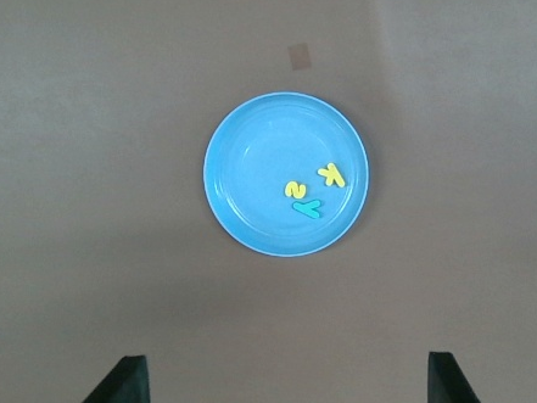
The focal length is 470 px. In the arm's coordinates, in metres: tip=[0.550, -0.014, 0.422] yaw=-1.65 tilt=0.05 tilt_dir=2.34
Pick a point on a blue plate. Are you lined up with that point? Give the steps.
Blue plate: at (277, 139)
Spot straight below the gripper: (323, 191)
Gap right in the image ≈ -0.055 m
Gap up in the image ≈ 0.066 m
Image right, in the arm's axes = (cos(yaw), sin(yaw)) = (cos(-1.65), sin(-1.65)) = (-0.079, -0.997)
Image up, in the arm's axes = (-sin(yaw), cos(yaw)) = (0.997, -0.079)
Move = gap right × image right + gap up × image up = -0.055 × (-0.079, -0.997) + 0.066 × (0.997, -0.079) = (0.070, 0.050) m
Target = tip + move = (0.550, -0.014) + (0.070, 0.050) = (0.620, 0.036) m
Distance to move = √(0.070² + 0.050²) = 0.086 m
Lined up (within 0.02 m)? 0.086 ≥ 0.02, so no
